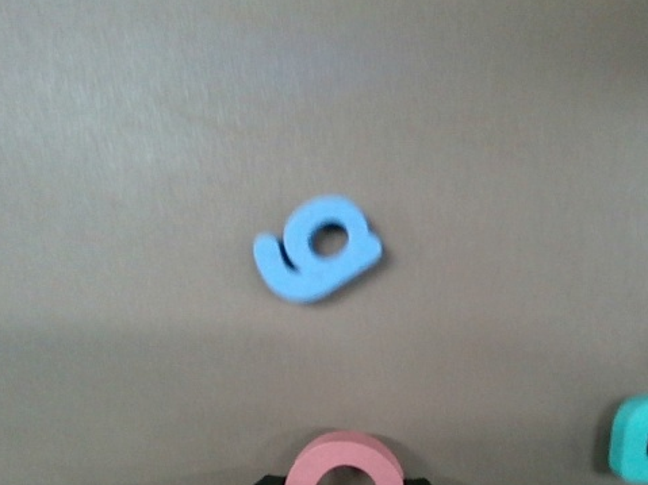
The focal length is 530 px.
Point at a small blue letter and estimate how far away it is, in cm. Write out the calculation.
Location: (299, 274)
Edge pixels: (266, 283), (365, 217)
Apparent size = sqrt((365 - 266)^2 + (283 - 217)^2) = 119 px
Physical size ≈ 3.3 cm
Distance = focal length * physical size / apparent size = 530 * 3.3 / 119 = 14.7 cm
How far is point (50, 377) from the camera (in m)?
0.154
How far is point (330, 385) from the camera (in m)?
0.155
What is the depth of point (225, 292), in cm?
15.3
